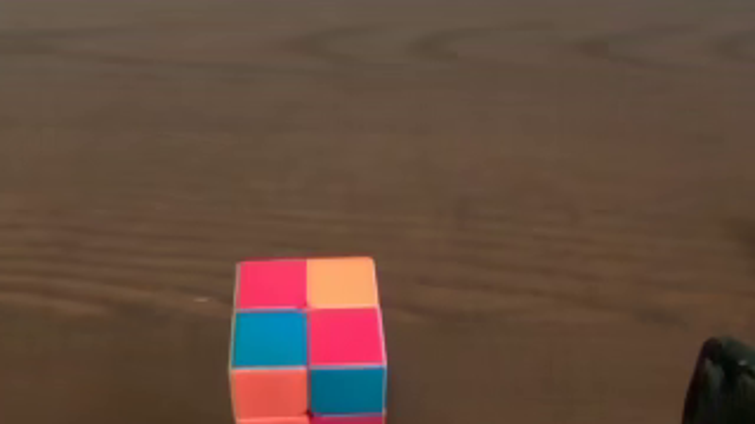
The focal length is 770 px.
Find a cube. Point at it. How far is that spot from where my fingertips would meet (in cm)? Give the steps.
Where the fingertips would meet: at (305, 378), depth ≈ 9.5 cm
Cube: at (310, 328), depth ≈ 25.1 cm
Ahead = object depth − fingertip depth = 25.1 − 9.5 = 15.6 cm
Right of the fingertips ≈ 0.0 cm
Down from the fingertips ≈ 3.9 cm
Total distance = √(ahead² + right² + down²) = √(15.6² + 0.0² + 3.9²) = 16.1 cm
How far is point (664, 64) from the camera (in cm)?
50.0
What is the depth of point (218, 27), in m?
0.559
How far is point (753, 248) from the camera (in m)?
0.353
